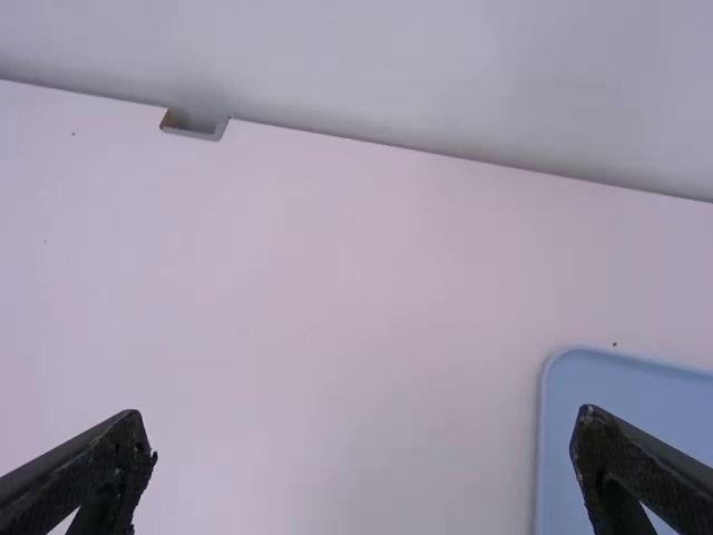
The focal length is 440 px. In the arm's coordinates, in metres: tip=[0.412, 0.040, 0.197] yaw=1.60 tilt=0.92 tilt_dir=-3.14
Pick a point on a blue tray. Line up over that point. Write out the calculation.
Blue tray: at (662, 398)
Where the gripper would land: (352, 474)
Error right in the image ≈ 0.238 m
Error up in the image ≈ 0.050 m
Image right, in the arm's axes = (cos(yaw), sin(yaw)) = (cos(1.60), sin(1.60)) = (-0.029, 1.000)
Image up, in the arm's axes = (-sin(yaw), cos(yaw)) = (-1.000, -0.029)
Move = error right × image right + error up × image up = 0.238 × (-0.029, 1.000) + 0.050 × (-1.000, -0.029) = (-0.057, 0.237) m
Target = tip + move = (0.412, 0.040) + (-0.057, 0.237) = (0.355, 0.277) m
Distance to move = √((-0.057)² + 0.237²) = 0.244 m
Lined up before the move (within 0.02 m)? 0.244 ≥ 0.02, so no
